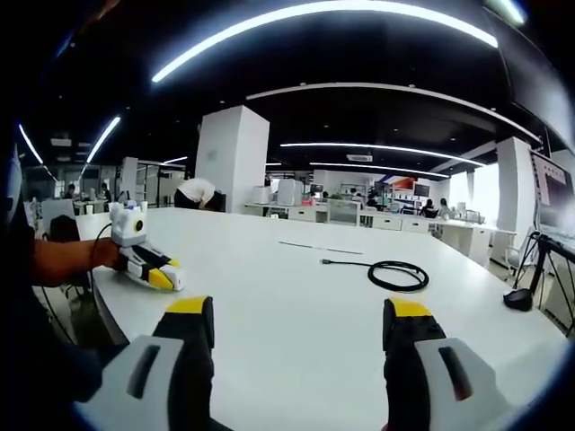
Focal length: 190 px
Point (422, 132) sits 3.33 m from the camera.
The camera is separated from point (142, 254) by 0.27 m.
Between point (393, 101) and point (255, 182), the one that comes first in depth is point (393, 101).
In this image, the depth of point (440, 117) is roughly 2.44 m.
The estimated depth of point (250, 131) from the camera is 3.21 m.
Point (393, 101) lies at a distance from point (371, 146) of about 2.27 m.
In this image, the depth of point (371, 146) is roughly 4.70 m.
